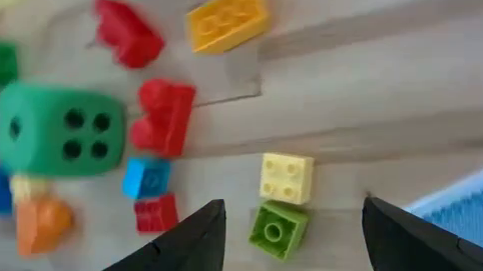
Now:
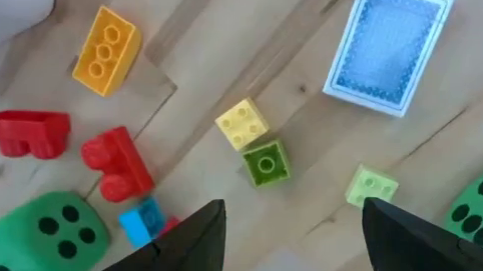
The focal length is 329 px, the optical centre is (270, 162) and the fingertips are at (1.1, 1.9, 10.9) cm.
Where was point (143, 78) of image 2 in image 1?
[241, 62]
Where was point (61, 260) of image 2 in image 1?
[59, 155]
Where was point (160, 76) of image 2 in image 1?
[256, 73]
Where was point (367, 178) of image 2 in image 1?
out of view
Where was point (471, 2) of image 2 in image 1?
out of view
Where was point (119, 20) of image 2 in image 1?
out of view
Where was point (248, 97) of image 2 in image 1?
[311, 158]
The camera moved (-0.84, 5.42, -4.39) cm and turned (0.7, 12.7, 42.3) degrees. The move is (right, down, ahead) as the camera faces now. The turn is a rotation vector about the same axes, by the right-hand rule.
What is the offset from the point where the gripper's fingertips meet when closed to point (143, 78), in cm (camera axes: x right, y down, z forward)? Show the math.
In image 1: (241, 62)
Lens distortion: small
Without the rotation = (241, 62) rotated by (-0.7, -12.7, -42.3) degrees = (108, 135)
Disparity in y = 135 - 78 = 57 px
Pixels from centre = 135 - 162 = -27 px
Depth = (focal length * move down - pixels from centre * move ahead) / disparity = (329 * 5.42 - (-27) * (-4.39)) / 57 = (1783.18 - 118.53) / 57 = 1664.65 / 57 = 29.2 cm
Right of the camera = (x - centre x) * depth / focal length = (143 - 270) * 29.2 / 329 = -11.3 cm
Down from the camera = (y - centre y) * depth / focal length = (78 - 162) * 29.2 / 329 = -7.5 cm
Offset = (right, down, depth) - fingertips = (-11.3, -7.5, 29.2) - (1.1, 1.9, 10.9) = (-12.4, -9.4, 18.3) cm
Between the fingers? no
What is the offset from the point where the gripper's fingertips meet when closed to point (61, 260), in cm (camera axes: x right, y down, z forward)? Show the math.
In image 1: (59, 155)
Lens distortion: small
Without the rotation = (59, 155) rotated by (-0.7, -12.7, -42.3) degrees = (9, 357)
Disparity in y = 357 - 260 = 97 px
Pixels from centre = 357 - 162 = 195 px
Depth = (focal length * move down - pixels from centre * move ahead) / disparity = (329 * 5.42 - 195 * (-4.39)) / 97 = (1783.18 - (-856.05)) / 97 = 2639.23 / 97 = 27.2 cm
Right of the camera ~ -17.5 cm
Down from the camera ~ 8.2 cm
Offset = (right, down, depth) - fingertips = (-17.5, 8.2, 27.2) - (1.1, 1.9, 10.9) = (-18.6, 6.3, 16.3) cm
Between the fingers? no
